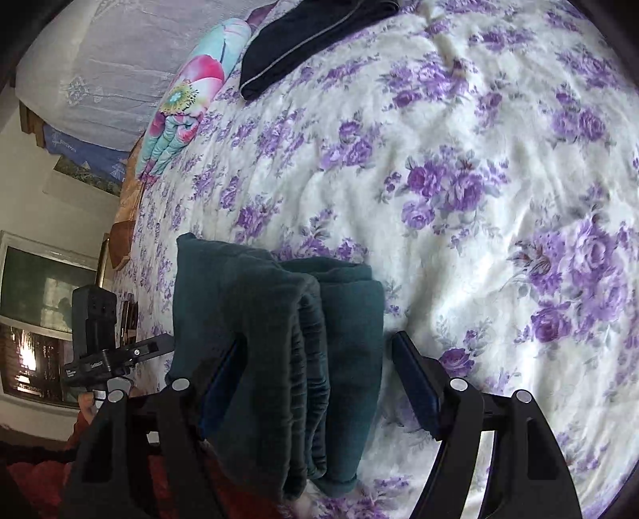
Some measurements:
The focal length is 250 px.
How far is the pants at [255, 319] from where the picture was taken? Use a full sentence. Answer "absent" if you can't see it.
The camera is separated from the pants at [255, 319] by 0.103 meters.
What is the distance between the rolled flowered quilt at [188, 91] and point [479, 380], measured point to point? Use a full sentence. Answer "absent" if you can't see it.
A straight line from the rolled flowered quilt at [188, 91] to point [479, 380] would be 0.595 meters long.
Point [455, 177] and point [241, 161]: which one is nearer to the camera? Use a full sentence.
Between point [455, 177] and point [241, 161], the one closer to the camera is point [455, 177].
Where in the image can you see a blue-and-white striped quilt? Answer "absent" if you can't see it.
absent
